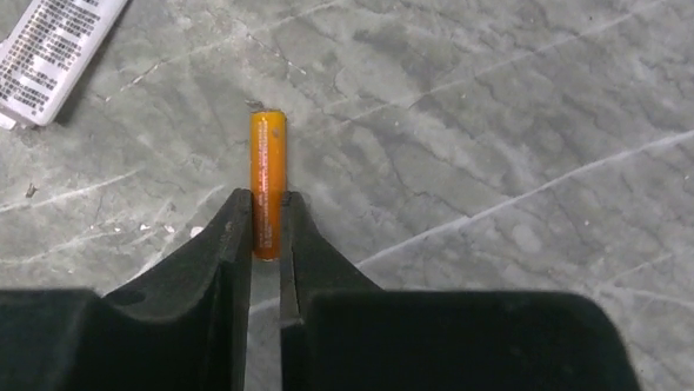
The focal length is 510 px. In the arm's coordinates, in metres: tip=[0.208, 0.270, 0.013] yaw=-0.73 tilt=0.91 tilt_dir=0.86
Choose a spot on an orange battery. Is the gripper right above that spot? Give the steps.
Orange battery: pixel (268, 144)
Going straight down, the gripper lands at: (268, 199)
Gap right in the picture ≈ 0.000 m
Gap up in the picture ≈ 0.016 m
Picture right, in the arm's axes = (cos(yaw), sin(yaw)) = (cos(-0.73), sin(-0.73)) = (0.745, -0.667)
Picture up, in the arm's axes = (-sin(yaw), cos(yaw)) = (0.667, 0.745)
Move = gap right · picture right + gap up · picture up = 0.000 · (0.745, -0.667) + 0.016 · (0.667, 0.745) = (0.011, 0.012) m
Target = tip + move = (0.208, 0.270) + (0.011, 0.012) = (0.219, 0.282) m
Length of the move = √(0.011² + 0.012²) = 0.016 m
Lined up (within 0.02 m)? 0.016 < 0.02, so yes
